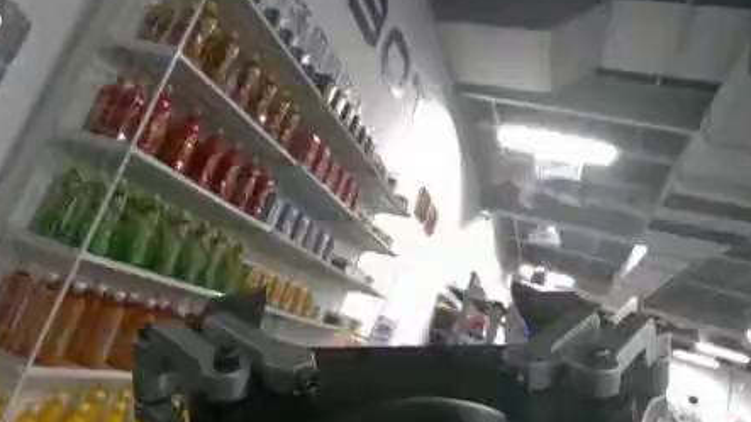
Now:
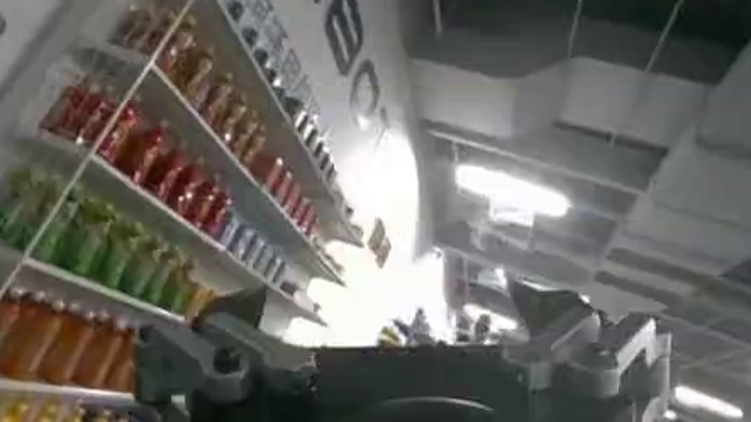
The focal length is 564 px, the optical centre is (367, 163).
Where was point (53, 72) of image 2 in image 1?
[88, 72]
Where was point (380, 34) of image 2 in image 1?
[405, 0]
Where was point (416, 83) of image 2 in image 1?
[447, 47]
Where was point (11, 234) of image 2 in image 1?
[67, 232]
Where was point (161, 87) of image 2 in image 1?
[192, 76]
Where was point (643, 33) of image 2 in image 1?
out of view
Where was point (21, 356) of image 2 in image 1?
[91, 347]
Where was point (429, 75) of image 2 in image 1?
[460, 37]
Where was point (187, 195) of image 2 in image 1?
[229, 180]
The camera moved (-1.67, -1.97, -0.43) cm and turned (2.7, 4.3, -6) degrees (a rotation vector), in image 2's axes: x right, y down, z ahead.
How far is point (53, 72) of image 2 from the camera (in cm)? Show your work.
Match in image 1: (88, 72)
Lens distortion: small
Without the rotation = (88, 72) rotated by (-2.7, -4.3, 6) degrees = (46, 64)
Shift in y = 64 − 72 = -8 px, too small to triangulate
Depth ≈ 171.1 cm
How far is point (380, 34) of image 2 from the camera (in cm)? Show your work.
Match in image 1: (405, 0)
Lens distortion: small
Without the rotation = (405, 0) rotated by (-2.7, -4.3, 6) degrees = (378, 31)
Shift in y = 31 − 34 = -3 px, too small to triangulate
Depth ≈ 423.3 cm
